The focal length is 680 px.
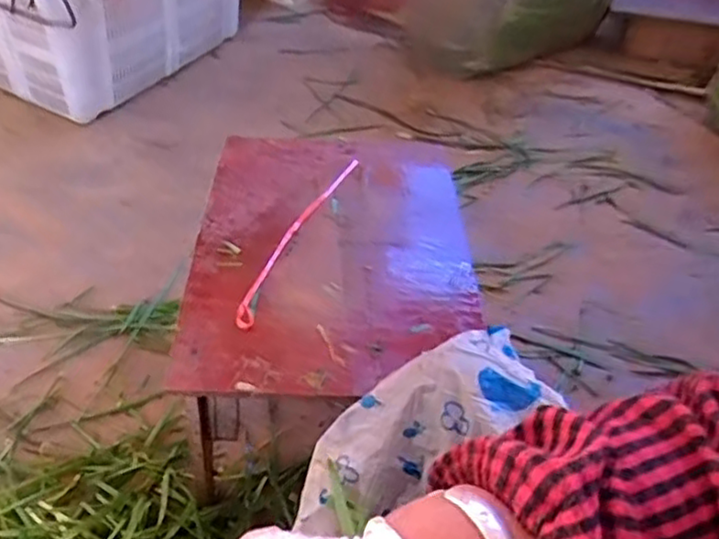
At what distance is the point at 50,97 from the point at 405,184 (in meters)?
1.082

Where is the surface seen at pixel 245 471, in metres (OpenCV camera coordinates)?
(-0.160, 0.285, 0.952)

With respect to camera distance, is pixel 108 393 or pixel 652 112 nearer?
pixel 108 393

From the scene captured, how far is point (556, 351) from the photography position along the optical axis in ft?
3.973

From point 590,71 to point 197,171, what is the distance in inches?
51.08

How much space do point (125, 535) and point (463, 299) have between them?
20.00 inches

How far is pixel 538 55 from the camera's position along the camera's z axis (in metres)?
2.174

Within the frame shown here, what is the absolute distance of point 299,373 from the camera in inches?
26.96

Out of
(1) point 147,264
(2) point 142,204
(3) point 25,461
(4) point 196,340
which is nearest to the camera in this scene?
(4) point 196,340

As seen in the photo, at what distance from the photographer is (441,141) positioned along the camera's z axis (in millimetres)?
1780

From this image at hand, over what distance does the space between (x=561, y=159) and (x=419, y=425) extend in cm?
139.0

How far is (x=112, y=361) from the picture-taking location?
42.40 inches

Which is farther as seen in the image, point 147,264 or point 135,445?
point 147,264

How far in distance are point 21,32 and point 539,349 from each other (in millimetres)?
1303

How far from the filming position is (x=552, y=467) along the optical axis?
0.282m

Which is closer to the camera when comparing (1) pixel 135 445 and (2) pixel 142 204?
(1) pixel 135 445

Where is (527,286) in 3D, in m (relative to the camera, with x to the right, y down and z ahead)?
(0.317, 0.033, 1.336)

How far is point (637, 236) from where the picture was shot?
1.512m

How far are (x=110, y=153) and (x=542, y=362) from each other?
1.053m

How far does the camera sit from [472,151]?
1.751m

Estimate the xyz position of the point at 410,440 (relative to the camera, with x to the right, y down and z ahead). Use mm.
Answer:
(37, 127, 510)

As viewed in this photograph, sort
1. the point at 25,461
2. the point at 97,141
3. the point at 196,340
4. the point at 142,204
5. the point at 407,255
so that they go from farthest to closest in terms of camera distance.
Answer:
the point at 97,141 → the point at 142,204 → the point at 25,461 → the point at 407,255 → the point at 196,340

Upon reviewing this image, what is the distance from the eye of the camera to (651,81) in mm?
2230
